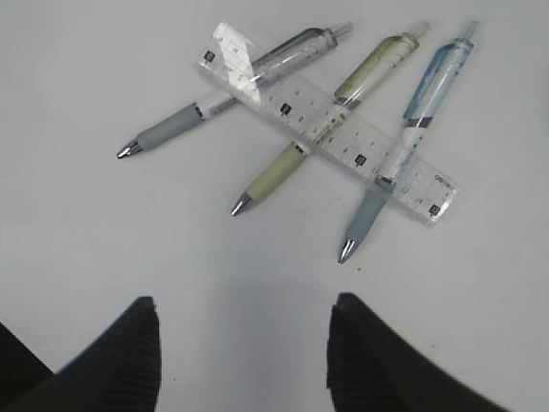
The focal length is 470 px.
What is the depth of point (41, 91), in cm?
27.7
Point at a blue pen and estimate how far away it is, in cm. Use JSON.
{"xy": [370, 205], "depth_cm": 26.8}
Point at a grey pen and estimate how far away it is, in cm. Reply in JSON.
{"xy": [189, 119], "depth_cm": 26.6}
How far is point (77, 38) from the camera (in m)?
0.271
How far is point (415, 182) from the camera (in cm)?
26.6
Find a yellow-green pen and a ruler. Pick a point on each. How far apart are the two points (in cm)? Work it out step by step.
Yellow-green pen: pixel (275, 169), depth ≈ 26.8 cm
Ruler: pixel (356, 150), depth ≈ 26.4 cm
Difference in the image plane ≈ 4.6 cm
Depth difference = 26.8 - 26.4 = 0.4 cm
Distance = √(difference in the image plane² + depth difference²) = √(4.6² + 0.4²) = 4.6 cm
